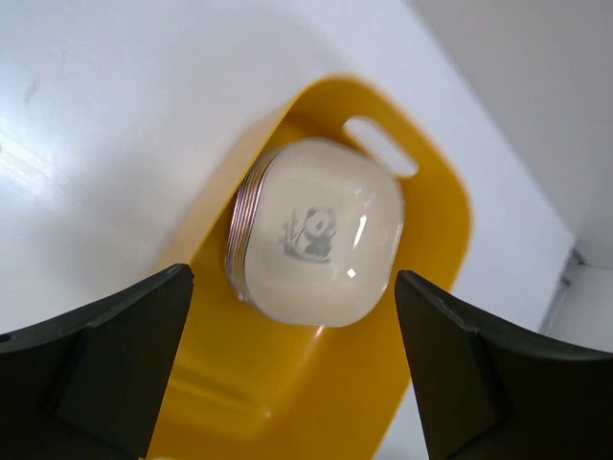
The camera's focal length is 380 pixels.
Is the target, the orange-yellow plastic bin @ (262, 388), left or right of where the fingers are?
Left.
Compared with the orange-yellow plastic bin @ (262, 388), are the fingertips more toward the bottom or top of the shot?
Top.
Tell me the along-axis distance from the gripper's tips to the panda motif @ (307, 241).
Approximately 12.0 cm.
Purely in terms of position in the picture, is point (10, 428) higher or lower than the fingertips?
Lower.
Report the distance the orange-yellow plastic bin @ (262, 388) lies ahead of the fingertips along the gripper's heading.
Approximately 3.4 cm.
